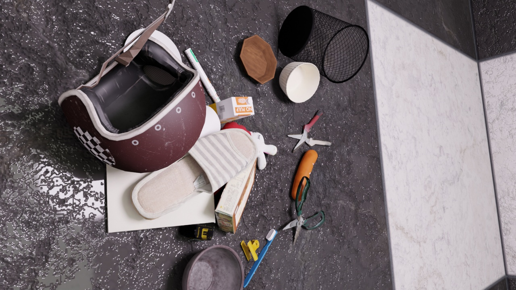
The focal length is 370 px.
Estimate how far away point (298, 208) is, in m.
1.019
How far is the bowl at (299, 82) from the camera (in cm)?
104.5
